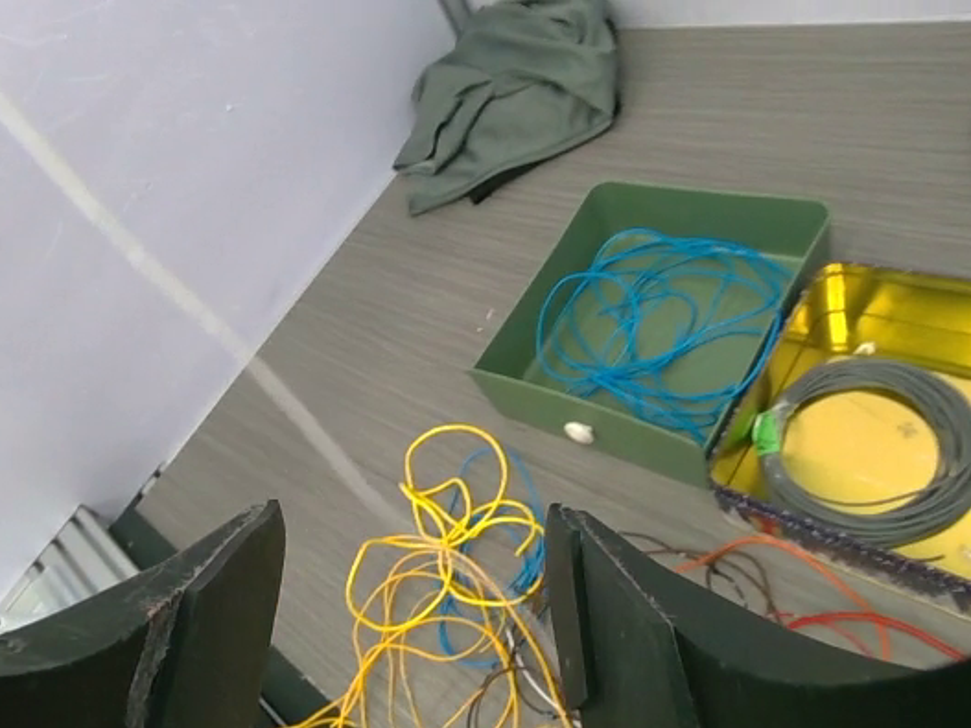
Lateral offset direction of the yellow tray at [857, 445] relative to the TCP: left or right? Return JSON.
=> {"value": "right"}
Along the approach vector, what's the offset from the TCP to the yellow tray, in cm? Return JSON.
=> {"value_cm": 19.3}
